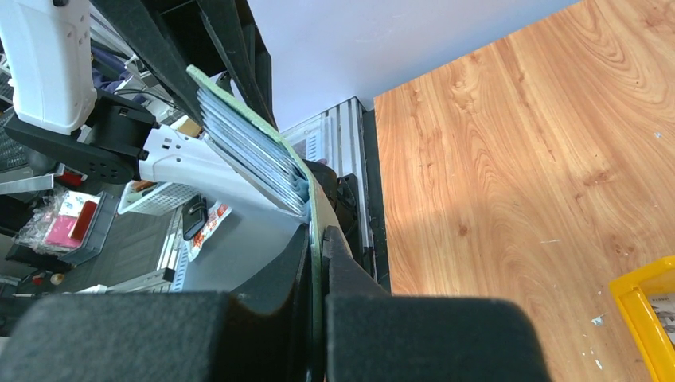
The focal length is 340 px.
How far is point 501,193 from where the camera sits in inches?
18.46

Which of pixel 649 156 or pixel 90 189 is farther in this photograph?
pixel 90 189

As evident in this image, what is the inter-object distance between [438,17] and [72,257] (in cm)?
371.3

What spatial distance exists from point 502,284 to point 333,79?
505mm

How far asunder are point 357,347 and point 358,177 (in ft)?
1.984

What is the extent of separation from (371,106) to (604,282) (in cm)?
54.2

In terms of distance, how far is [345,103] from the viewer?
76.1 cm

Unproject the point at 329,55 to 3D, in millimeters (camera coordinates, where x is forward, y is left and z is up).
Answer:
(670, 9, 262)

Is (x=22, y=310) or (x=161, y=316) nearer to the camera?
(x=161, y=316)

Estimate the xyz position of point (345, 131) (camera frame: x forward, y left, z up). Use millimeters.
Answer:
(717, -22, 120)

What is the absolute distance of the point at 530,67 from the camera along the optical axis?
54.2cm

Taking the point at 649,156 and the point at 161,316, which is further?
the point at 649,156

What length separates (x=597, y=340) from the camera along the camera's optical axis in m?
0.340

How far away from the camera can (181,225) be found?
34.82 inches

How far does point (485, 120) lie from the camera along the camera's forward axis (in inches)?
21.30

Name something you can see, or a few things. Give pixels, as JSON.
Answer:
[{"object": "accordion pockets", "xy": [253, 147]}]

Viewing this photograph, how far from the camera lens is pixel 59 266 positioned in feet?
10.684

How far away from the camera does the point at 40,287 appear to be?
11.153 feet
